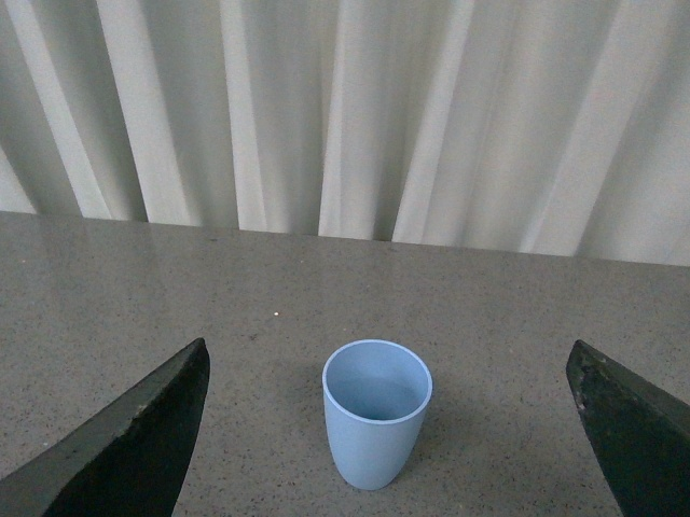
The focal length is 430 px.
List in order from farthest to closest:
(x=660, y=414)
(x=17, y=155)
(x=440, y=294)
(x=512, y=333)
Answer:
(x=17, y=155) → (x=440, y=294) → (x=512, y=333) → (x=660, y=414)

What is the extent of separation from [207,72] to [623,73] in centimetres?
52.3

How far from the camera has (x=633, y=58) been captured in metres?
0.49

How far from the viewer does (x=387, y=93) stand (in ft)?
1.84

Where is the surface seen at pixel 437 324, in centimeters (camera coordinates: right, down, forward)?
(11.2, 7.2, 51.9)

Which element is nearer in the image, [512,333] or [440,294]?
[512,333]

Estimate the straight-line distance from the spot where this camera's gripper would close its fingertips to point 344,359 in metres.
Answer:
0.24

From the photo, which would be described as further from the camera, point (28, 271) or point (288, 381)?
point (28, 271)

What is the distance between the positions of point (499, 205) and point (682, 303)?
0.27m

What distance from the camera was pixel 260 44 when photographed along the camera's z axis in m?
0.52

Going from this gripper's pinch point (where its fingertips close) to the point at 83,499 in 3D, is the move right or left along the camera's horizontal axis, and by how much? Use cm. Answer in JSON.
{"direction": "left", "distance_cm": 4.5}

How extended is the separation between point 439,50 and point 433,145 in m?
0.12

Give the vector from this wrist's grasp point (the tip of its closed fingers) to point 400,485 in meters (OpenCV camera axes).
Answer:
(0.037, 0.158, 0.246)

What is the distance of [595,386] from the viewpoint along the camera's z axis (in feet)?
0.29

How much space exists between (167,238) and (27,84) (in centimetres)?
29.3

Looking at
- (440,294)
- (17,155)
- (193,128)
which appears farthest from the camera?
(17,155)

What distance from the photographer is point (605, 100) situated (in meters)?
0.52

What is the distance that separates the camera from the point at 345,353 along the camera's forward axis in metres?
0.34

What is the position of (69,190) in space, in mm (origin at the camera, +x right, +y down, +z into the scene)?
(-474, -129, 735)

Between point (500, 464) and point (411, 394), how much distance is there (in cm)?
10.7

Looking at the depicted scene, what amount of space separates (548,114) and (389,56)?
0.22m

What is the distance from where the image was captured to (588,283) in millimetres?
606

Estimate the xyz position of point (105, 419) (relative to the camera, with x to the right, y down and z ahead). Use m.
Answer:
(-0.040, 0.026, 0.071)

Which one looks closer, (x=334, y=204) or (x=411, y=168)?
(x=411, y=168)

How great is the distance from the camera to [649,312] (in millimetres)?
553

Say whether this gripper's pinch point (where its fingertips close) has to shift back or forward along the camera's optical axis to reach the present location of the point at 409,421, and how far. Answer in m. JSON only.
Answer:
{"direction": "forward", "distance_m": 0.183}

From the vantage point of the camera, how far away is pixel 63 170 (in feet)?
2.33
